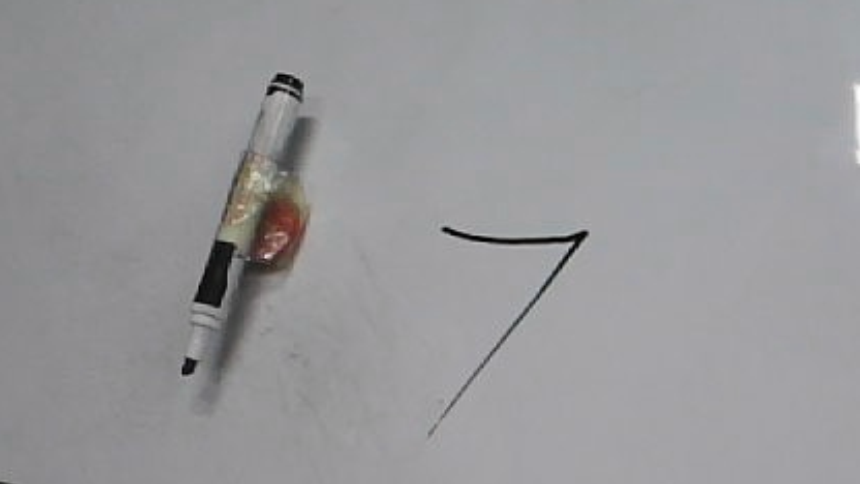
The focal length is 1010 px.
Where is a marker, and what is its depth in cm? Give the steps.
Position in the image: (273, 125)
Endpoints: (185, 375), (292, 75)
Span in pixels = √((292 − 185)² + (375 − 75)²) = 319 px
Actual span ≈ 13.8 cm
Distance from the camera = focal length × actual span / span in pixels = 1010 × 13.8 / 319 = 43.7 cm
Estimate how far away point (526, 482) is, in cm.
37.2
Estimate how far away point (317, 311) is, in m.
0.432
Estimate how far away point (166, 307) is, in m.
0.465
